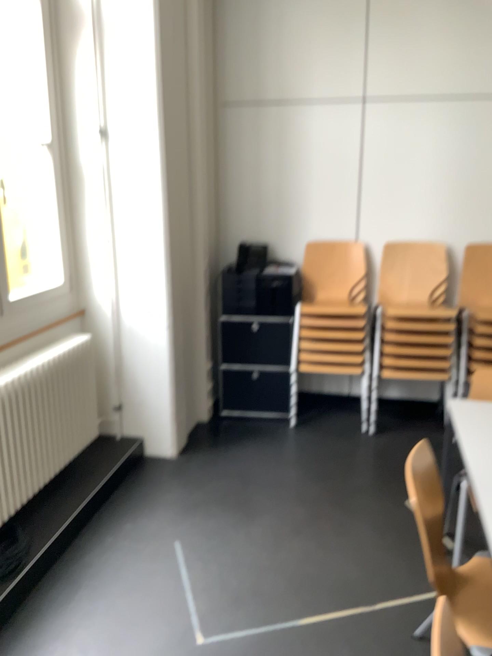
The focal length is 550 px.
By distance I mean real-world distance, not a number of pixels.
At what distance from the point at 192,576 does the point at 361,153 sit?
2811 millimetres

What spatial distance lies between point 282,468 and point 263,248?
1.64 meters

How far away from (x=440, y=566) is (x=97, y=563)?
1441 millimetres

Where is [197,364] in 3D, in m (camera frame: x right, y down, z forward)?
(-0.31, 0.28, 3.60)

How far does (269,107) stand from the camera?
3.80m

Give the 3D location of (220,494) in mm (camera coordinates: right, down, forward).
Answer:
(-128, 905, 2881)

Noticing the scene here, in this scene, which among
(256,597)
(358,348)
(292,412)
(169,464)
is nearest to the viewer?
(256,597)

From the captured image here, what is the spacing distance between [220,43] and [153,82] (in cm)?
118

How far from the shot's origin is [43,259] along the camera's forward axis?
10.00ft

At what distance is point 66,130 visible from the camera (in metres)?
2.88

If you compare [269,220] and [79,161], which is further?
[269,220]

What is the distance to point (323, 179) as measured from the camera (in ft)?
12.6

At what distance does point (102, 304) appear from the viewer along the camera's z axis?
322 centimetres

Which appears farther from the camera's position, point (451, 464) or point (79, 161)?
point (79, 161)

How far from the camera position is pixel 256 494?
2.88 meters

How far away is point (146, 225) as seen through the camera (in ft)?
9.97

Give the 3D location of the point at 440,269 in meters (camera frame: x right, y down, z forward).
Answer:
(1.32, -0.35, 3.73)

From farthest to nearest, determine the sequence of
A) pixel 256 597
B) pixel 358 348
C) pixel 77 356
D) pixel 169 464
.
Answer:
pixel 358 348 > pixel 169 464 > pixel 77 356 > pixel 256 597

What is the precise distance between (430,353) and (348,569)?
1.71 m

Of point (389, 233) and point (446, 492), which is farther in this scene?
point (389, 233)

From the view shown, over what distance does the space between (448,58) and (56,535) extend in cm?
351

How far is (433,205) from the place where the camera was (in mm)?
3727

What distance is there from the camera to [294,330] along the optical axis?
3660mm
